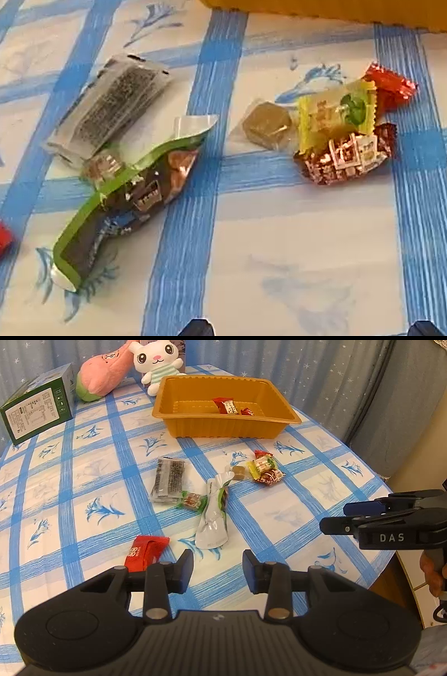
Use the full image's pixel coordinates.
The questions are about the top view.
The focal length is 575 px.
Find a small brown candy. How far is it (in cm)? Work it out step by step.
Position in the image: (268, 126)
Edges: (246, 115), (292, 136)
Apparent span = √((292 - 246)² + (136 - 115)²) = 51 px
Physical span ≈ 2.7 cm
Distance = focal length × physical span / apparent span = 575 × 2.7 / 51 = 30.4 cm
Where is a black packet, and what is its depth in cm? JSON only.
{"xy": [110, 110], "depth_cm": 32.2}
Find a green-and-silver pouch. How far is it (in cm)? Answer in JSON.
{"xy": [129, 203], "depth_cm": 26.9}
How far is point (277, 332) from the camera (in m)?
0.236
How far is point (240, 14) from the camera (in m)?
0.396
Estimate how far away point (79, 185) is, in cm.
31.5
